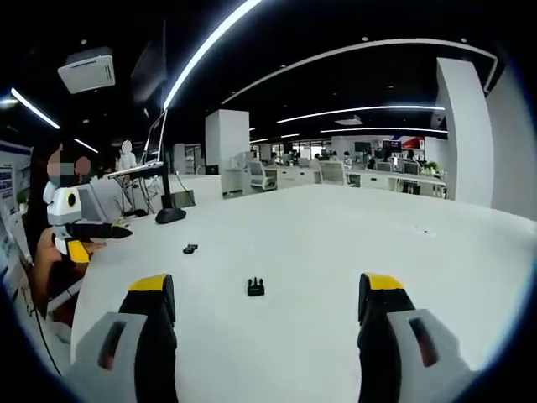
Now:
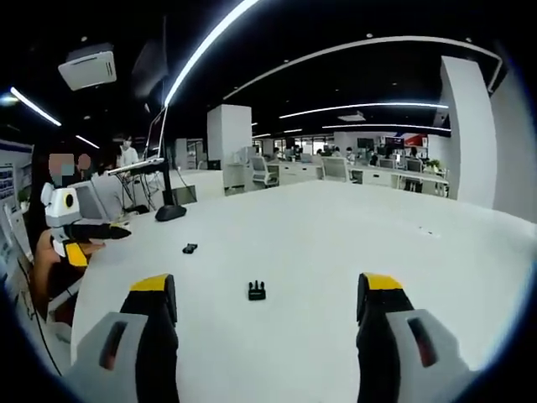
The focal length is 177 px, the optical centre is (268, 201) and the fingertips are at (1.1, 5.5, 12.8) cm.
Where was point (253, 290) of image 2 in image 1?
[252, 287]
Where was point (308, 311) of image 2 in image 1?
[306, 306]
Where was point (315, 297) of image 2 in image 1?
[312, 294]
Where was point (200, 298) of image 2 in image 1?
[200, 296]
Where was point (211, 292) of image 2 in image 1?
[211, 290]
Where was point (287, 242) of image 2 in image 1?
[285, 242]
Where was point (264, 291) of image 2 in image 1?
[263, 287]
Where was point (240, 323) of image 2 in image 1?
[239, 319]
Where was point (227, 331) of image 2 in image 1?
[227, 326]
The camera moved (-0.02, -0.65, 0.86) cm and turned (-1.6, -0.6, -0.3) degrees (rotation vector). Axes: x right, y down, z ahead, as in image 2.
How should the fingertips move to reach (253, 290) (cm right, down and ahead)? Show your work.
Match in image 1: (252, 287)
Lens distortion: small
Without the rotation = (252, 287) rotated by (1.6, 0.6, 0.3) degrees = (254, 281)
Parallax in y = 281 - 290 = -9 px, too small to triangulate
Estimated depth ≈ 18.9 cm
Right of the camera ≈ -1.7 cm
Down from the camera ≈ 10.6 cm
Offset = (right, down, depth) - fingertips = (-1.7, 10.6, 18.9) - (1.1, 5.5, 12.8) = (-2.8, 5.1, 6.1) cm
Between the fingers? no
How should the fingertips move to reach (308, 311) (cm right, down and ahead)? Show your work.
Match in image 1: (306, 306)
Lens distortion: too large to triangulate
Estimated depth ≈ 16.3 cm
Right of the camera ≈ 4.4 cm
Down from the camera ≈ 12.0 cm
Offset = (right, down, depth) - fingertips = (4.4, 12.0, 16.3) - (1.1, 5.5, 12.8) = (3.3, 6.5, 3.5) cm
Between the fingers? no
